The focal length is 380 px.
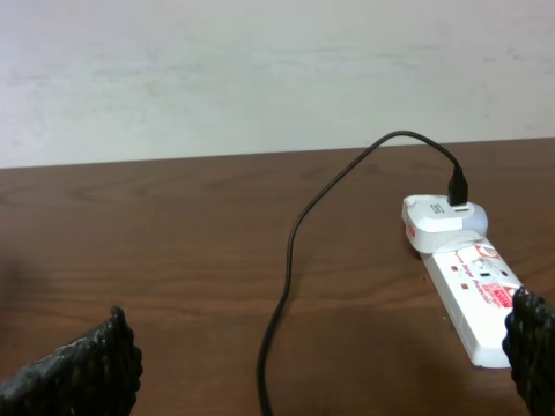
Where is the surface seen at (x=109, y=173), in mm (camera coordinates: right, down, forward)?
(-257, -53, 600)

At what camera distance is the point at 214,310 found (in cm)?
33.4

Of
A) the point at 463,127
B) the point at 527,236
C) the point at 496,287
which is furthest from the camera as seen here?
the point at 463,127

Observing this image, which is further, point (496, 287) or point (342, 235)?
point (342, 235)

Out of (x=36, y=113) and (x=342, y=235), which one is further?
(x=36, y=113)

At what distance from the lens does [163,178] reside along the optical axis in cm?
56.8

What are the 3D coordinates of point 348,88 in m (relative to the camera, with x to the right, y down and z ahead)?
(0.108, -0.180, 0.554)

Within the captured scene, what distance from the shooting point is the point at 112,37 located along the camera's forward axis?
1.754ft

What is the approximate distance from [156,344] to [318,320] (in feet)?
0.430

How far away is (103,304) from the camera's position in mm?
356

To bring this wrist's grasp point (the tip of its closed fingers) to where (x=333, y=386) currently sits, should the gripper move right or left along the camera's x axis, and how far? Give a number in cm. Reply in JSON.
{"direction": "right", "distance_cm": 3.1}

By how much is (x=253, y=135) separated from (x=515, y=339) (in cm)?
54.3

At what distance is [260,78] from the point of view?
552mm

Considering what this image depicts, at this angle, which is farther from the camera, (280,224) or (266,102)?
(266,102)

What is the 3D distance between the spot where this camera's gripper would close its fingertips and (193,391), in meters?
0.210

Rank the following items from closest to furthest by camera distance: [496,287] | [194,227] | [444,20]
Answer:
1. [496,287]
2. [194,227]
3. [444,20]

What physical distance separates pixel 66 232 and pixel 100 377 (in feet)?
1.446

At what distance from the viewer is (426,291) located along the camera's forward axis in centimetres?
32.2

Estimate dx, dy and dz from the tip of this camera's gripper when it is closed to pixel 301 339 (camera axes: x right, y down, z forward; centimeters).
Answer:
(1.1, 6.9, 20.1)

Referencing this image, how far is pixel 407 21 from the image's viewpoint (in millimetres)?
504

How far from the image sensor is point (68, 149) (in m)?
0.627

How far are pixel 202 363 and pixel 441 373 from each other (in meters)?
0.174

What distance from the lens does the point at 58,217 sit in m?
0.499

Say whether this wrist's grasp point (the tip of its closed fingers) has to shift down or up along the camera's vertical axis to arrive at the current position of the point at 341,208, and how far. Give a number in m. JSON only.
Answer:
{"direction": "up", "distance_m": 0.034}

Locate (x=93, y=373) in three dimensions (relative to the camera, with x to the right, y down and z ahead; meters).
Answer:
(-0.037, 0.034, 0.079)

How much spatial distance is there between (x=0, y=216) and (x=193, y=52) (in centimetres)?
33.4

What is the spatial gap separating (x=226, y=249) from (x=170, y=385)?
6.25 inches
